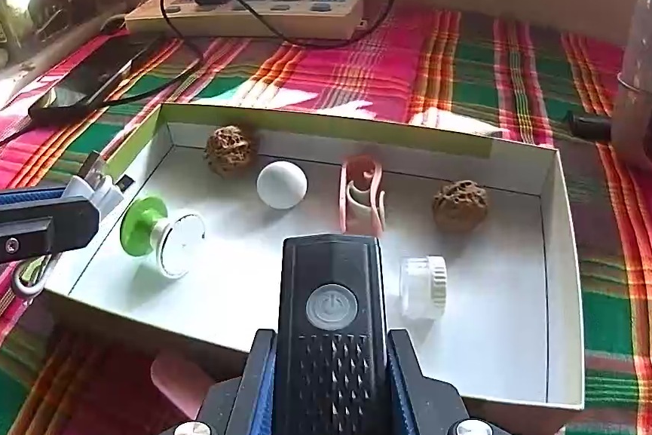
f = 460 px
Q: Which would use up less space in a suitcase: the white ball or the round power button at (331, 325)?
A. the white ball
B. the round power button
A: B
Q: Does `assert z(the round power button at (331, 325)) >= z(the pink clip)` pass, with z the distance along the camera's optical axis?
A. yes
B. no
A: B
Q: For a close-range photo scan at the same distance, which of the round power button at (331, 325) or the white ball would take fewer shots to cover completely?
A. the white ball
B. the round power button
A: B
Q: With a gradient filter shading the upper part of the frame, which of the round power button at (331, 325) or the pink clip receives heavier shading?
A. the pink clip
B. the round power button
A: A
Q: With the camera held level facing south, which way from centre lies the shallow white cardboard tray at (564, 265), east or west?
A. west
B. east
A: A
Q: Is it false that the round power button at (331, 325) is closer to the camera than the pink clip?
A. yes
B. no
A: B
